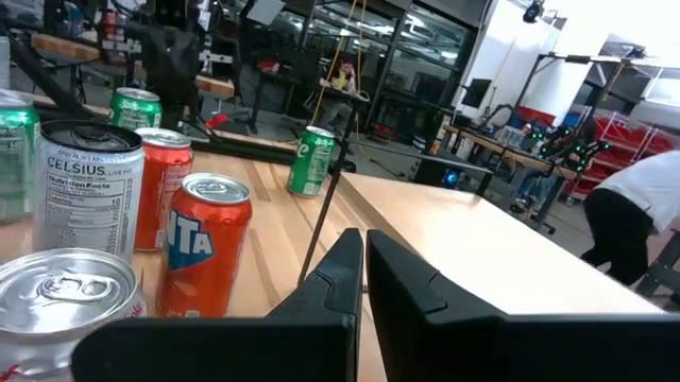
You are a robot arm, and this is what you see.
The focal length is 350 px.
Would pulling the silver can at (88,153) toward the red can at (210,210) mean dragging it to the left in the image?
No

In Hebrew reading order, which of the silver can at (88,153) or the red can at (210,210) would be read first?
The red can

